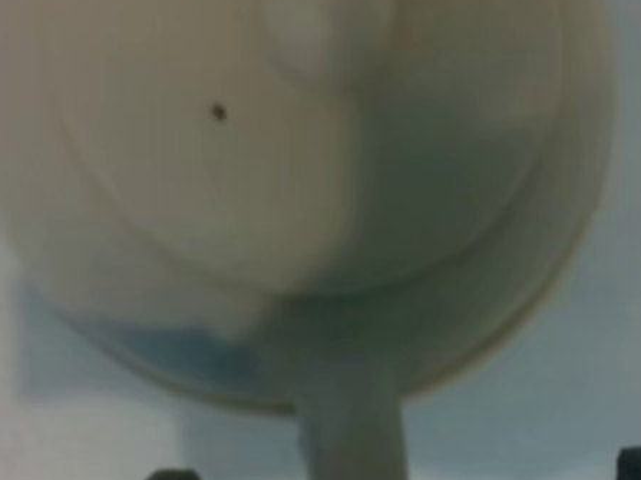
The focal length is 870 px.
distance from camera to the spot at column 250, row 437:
17 cm
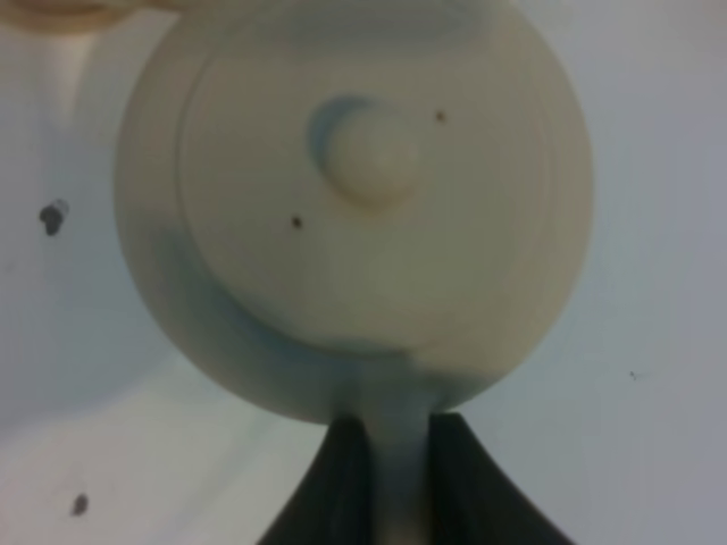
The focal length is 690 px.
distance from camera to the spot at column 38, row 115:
17 cm
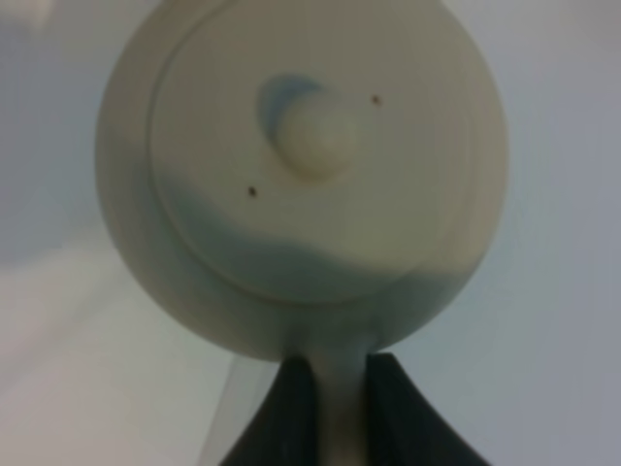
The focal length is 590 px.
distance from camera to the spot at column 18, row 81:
18 cm
